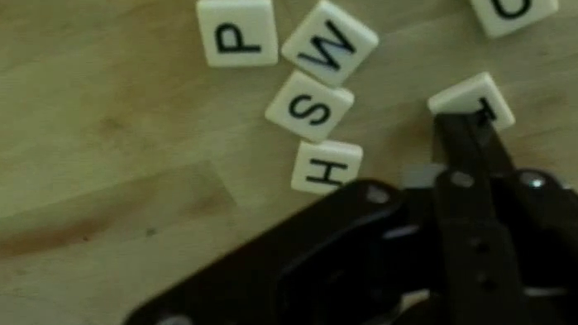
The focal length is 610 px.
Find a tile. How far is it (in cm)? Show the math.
Pixel: (331, 42)
Edges: (301, 23), (358, 66)
Size in the image = √((358 - 301)² + (66 - 23)²) = 71 px
True size ≈ 1.9 cm
Depth = focal length × true size / size in the image = 610 × 1.9 / 71 = 16.3 cm
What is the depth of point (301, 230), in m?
0.109
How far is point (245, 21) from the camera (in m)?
0.153
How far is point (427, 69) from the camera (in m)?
0.165
